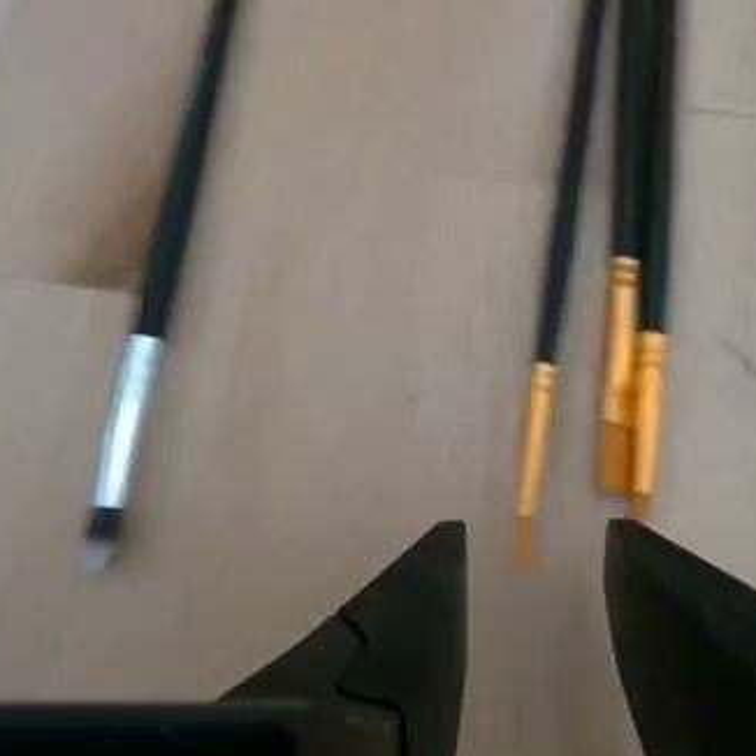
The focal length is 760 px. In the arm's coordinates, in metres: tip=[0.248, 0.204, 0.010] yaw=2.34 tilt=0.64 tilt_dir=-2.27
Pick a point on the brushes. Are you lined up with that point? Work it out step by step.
Brushes: pixel (631, 212)
Going straight down, the gripper lands at: (533, 560)
Gap right in the image ≈ 0.019 m
Gap up in the image ≈ 0.063 m
Image right, in the arm's axes = (cos(yaw), sin(yaw)) = (cos(2.34), sin(2.34)) = (-0.696, 0.718)
Image up, in the arm's axes = (-sin(yaw), cos(yaw)) = (-0.718, -0.696)
Move = gap right × image right + gap up × image up = 0.019 × (-0.696, 0.718) + 0.063 × (-0.718, -0.696) = (-0.058, -0.030) m
New position = tip + move = (0.248, 0.204) + (-0.058, -0.030) = (0.190, 0.174) m
Length of the move = √((-0.058)² + (-0.030)²) = 0.065 m
Lined up (within 0.02 m)? 0.065 ≥ 0.02, so no
